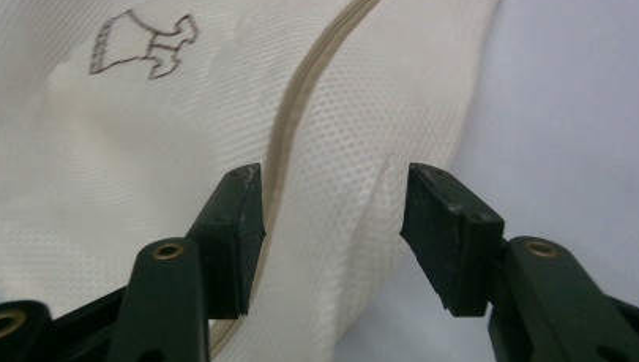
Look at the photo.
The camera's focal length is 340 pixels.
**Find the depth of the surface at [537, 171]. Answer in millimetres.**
Approximately 186 millimetres

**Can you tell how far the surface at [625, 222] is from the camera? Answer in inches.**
Approximately 6.4 inches

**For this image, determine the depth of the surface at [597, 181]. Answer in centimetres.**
Approximately 17.7 centimetres

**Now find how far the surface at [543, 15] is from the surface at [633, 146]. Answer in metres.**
Approximately 0.122 metres

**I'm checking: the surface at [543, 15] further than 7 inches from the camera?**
Yep

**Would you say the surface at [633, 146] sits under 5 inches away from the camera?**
Nope

